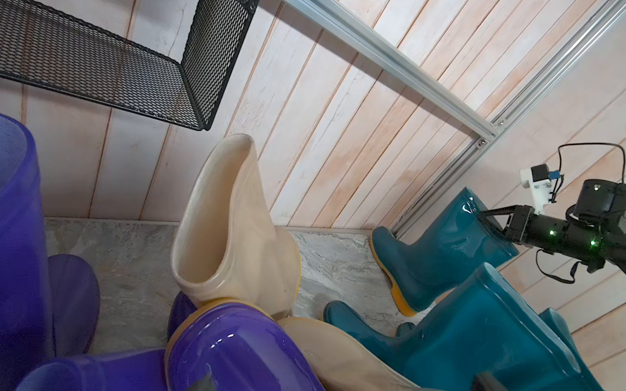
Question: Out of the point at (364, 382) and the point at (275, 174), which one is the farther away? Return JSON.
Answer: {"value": "point at (275, 174)"}

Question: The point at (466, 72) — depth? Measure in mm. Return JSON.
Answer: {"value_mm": 601}

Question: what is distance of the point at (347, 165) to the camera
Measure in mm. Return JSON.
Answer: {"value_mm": 645}

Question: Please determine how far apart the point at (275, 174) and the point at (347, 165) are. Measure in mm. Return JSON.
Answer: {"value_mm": 158}

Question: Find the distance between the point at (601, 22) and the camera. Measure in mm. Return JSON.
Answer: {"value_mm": 610}

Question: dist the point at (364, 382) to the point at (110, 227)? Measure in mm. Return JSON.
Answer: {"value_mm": 394}

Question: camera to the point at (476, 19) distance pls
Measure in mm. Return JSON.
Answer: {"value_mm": 525}

